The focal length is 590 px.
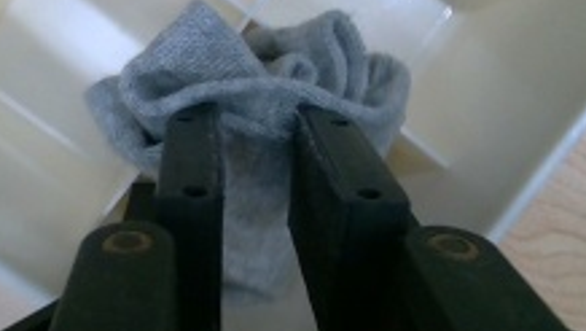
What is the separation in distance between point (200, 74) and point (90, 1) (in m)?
0.083

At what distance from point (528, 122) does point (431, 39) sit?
0.066 metres

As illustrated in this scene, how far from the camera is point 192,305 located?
0.077 meters

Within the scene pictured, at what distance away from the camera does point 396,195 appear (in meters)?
0.080

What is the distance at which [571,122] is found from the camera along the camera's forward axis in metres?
0.116

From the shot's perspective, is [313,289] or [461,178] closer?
[313,289]

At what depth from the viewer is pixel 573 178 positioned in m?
0.206

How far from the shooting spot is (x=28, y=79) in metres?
0.164

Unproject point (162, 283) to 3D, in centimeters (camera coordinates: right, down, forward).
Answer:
(-1.4, 1.3, 6.2)

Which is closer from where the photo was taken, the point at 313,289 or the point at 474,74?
the point at 313,289

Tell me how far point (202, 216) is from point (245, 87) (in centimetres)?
3.1

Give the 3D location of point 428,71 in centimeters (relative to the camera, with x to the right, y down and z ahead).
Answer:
(4.1, -2.9, 18.5)

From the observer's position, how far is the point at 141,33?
168 mm

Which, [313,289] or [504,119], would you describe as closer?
[313,289]

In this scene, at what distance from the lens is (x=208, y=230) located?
7.5cm

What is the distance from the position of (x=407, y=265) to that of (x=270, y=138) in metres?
0.040

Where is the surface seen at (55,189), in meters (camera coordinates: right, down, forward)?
(-0.068, 0.007, 0.160)

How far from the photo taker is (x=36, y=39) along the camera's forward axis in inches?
6.41

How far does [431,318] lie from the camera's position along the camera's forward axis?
0.065 metres

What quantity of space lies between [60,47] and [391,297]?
12.8cm

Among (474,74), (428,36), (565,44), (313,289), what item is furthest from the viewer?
(428,36)

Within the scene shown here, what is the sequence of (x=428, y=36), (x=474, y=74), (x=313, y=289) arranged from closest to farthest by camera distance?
(x=313, y=289), (x=474, y=74), (x=428, y=36)

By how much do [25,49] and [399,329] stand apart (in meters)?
0.137
